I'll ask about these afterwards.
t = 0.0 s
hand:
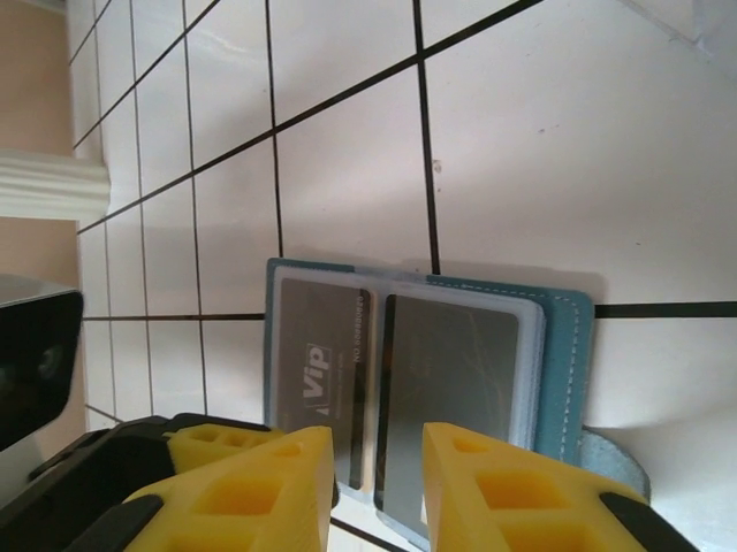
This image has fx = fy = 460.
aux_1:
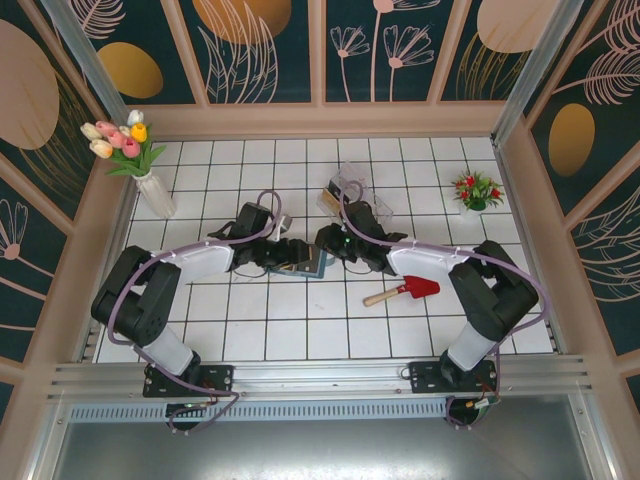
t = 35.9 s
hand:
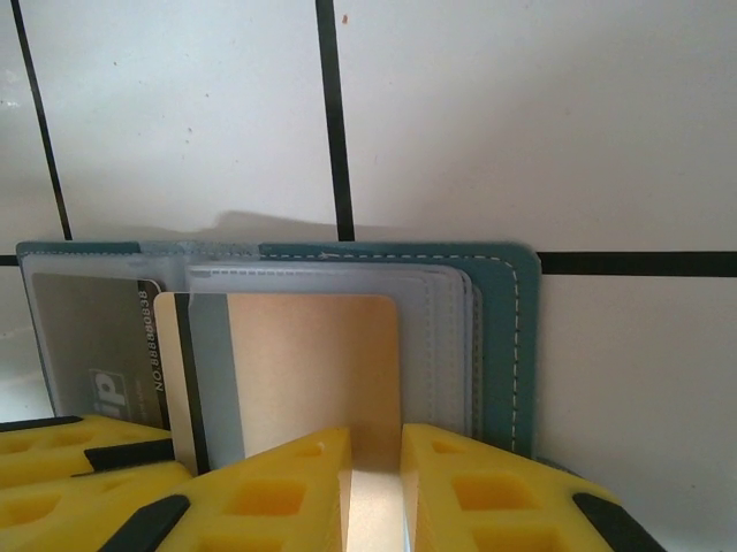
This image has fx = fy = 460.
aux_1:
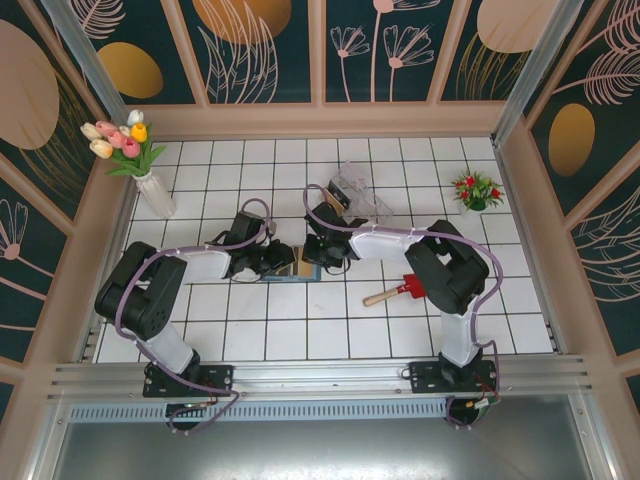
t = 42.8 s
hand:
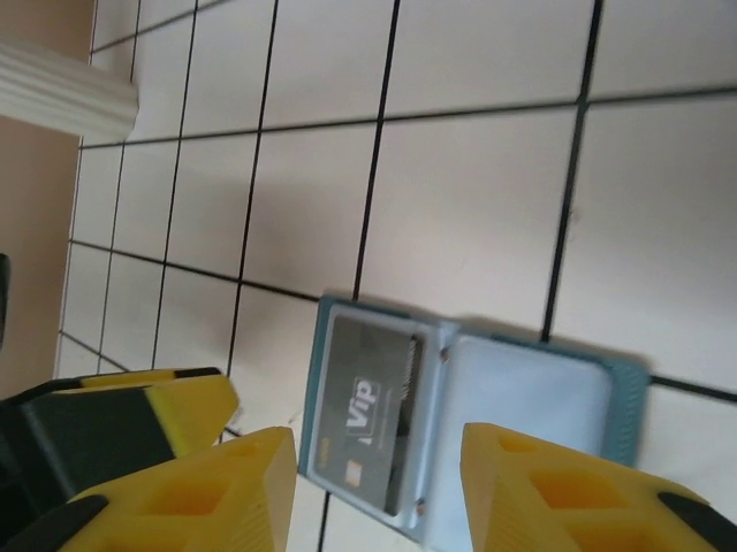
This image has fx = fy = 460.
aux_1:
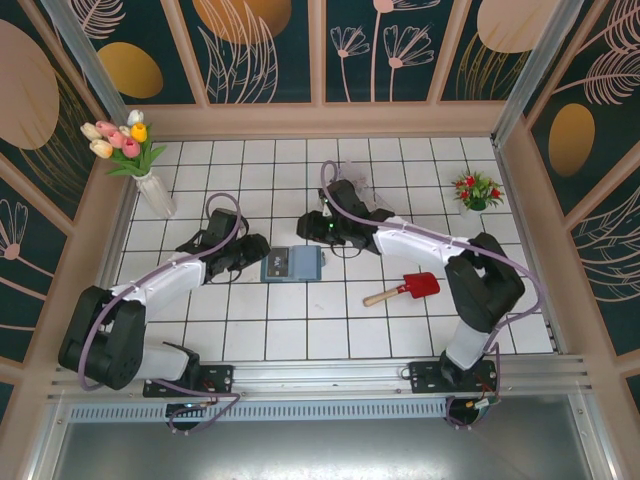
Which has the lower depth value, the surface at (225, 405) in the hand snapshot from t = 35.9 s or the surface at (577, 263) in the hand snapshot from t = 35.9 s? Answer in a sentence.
It's the surface at (577, 263) in the hand snapshot from t = 35.9 s.

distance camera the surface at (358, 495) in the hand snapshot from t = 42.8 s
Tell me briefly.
Depth: 222 millimetres.

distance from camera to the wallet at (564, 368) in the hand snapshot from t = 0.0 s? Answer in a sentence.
That's 133 millimetres.

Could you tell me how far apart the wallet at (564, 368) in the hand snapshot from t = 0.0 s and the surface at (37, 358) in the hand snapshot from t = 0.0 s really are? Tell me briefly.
Best guess: 152 millimetres.

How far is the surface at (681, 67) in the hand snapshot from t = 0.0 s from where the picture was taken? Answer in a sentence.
I'd estimate 117 millimetres.

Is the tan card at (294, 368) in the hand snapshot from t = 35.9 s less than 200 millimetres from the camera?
Yes

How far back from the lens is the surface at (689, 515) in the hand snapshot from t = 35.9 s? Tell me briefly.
77 millimetres, roughly.

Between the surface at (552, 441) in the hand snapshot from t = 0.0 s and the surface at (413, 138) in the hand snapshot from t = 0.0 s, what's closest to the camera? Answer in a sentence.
The surface at (552, 441) in the hand snapshot from t = 0.0 s is the nearer one.

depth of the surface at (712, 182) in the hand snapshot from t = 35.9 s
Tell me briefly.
Maybe 66 millimetres.

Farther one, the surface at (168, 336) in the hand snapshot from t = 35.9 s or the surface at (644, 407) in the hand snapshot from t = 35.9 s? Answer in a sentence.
That's the surface at (168, 336) in the hand snapshot from t = 35.9 s.

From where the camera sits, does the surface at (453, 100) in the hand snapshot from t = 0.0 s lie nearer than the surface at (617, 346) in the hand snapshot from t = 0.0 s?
No

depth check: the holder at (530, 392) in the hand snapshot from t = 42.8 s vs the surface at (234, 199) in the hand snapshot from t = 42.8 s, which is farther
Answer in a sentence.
The farther one is the surface at (234, 199) in the hand snapshot from t = 42.8 s.

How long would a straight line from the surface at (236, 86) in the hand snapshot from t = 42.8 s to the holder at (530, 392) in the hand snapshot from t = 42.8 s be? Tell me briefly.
Close to 275 millimetres.

